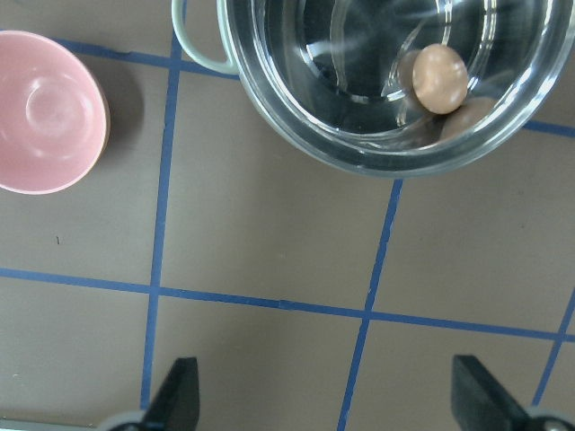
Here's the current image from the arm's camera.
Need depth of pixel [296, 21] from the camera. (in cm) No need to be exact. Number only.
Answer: 35
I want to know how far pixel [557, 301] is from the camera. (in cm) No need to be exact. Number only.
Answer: 48
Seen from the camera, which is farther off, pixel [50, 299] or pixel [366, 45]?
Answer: pixel [50, 299]
